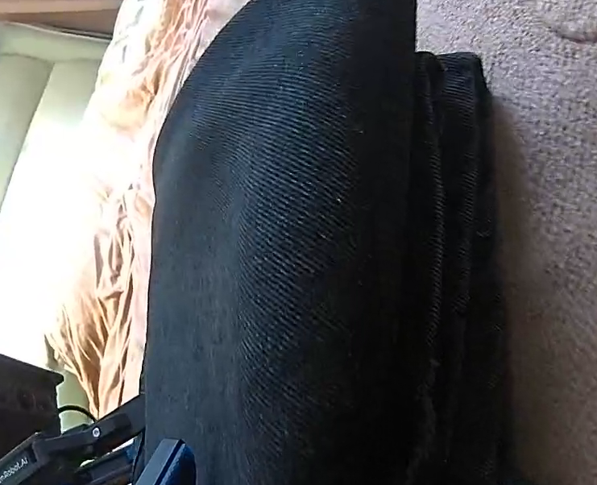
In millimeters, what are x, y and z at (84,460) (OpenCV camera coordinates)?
(-108, 103, 223)

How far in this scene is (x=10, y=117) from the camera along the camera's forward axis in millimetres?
1486

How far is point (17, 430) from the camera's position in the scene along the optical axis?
0.701ft

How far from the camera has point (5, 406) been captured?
0.213 meters

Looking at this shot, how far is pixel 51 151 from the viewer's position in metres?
1.480

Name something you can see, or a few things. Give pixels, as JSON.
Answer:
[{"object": "pants", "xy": [303, 261]}]

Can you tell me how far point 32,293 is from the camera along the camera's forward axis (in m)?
1.236

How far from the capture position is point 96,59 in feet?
5.667

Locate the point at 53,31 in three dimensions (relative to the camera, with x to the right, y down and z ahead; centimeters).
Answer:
(-90.5, -81.2, 165.8)

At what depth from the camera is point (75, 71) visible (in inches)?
66.00

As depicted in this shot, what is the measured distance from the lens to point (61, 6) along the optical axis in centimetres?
156.9
